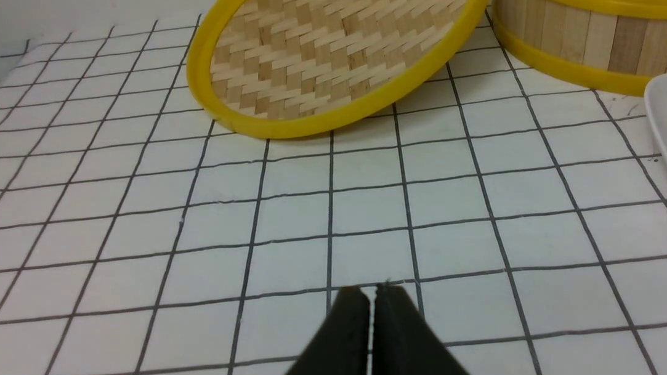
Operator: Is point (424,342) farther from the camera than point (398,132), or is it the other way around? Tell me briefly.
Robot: Given point (424,342) and point (398,132), the farther one from the lens is point (398,132).
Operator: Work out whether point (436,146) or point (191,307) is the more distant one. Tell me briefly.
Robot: Of point (436,146) and point (191,307), the camera is farther from point (436,146).
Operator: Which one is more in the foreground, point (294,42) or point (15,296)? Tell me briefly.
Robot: Comparing point (294,42) with point (15,296), the nearer to the camera is point (15,296).
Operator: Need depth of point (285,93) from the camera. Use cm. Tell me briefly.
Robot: From the lens, point (285,93) is about 44.1 cm away.
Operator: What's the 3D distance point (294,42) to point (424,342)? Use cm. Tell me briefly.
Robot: distance from point (294,42) to point (424,342) is roughly 41.9 cm
